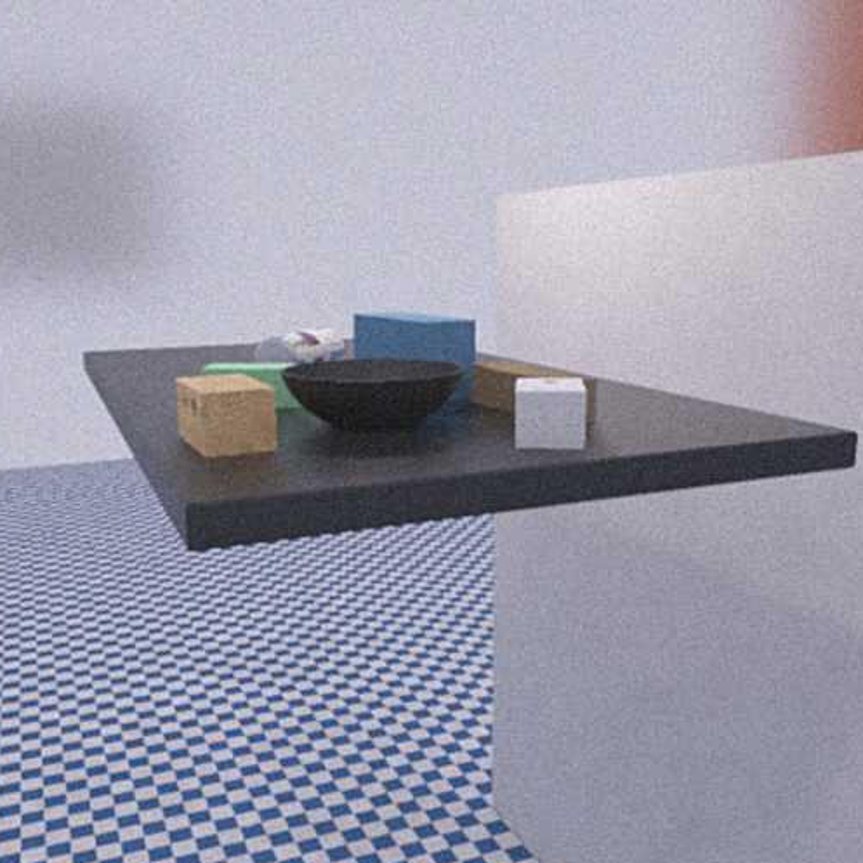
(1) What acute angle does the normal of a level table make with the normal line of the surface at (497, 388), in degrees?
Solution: 90
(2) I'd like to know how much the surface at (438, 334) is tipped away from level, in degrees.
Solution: 90
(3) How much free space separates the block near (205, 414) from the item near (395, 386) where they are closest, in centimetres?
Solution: 2.9
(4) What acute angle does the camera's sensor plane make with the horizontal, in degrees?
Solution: 79
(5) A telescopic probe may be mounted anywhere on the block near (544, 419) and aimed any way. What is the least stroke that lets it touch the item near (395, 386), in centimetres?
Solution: 4.8
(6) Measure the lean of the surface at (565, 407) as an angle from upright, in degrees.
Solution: 0
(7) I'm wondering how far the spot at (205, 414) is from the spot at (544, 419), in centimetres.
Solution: 24.3
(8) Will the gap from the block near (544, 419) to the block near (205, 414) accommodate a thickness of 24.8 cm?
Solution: No.
